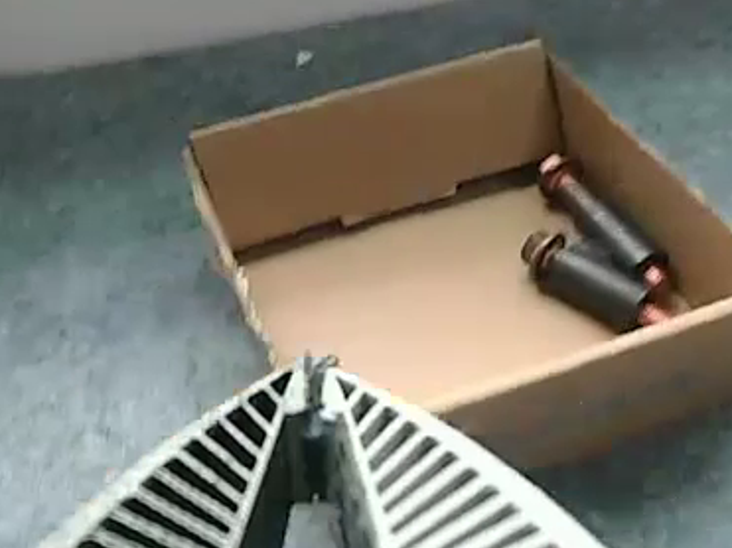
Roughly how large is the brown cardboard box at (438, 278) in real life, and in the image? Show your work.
True span ≈ 16.3 cm
Endpoints: (258, 328), (707, 205)
Span in pixels = sqrt((707 - 258)^2 + (328 - 205)^2) = 466 px
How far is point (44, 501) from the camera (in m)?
0.29
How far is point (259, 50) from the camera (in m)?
0.48
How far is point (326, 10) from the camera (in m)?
0.49
